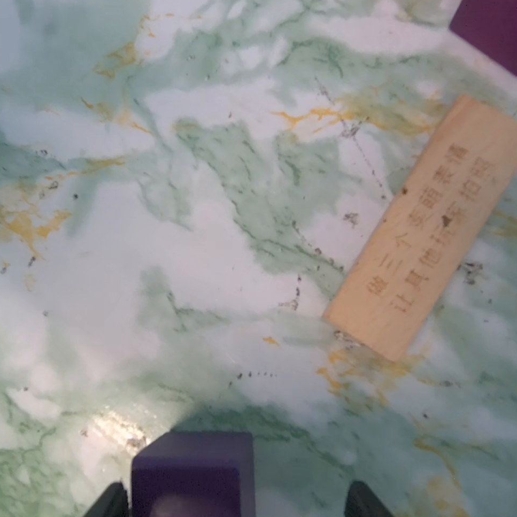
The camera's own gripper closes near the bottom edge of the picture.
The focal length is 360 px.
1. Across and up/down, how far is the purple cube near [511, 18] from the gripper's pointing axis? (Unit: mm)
Right 84 mm, then up 110 mm.
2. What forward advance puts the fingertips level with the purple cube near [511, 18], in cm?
7.0 cm.
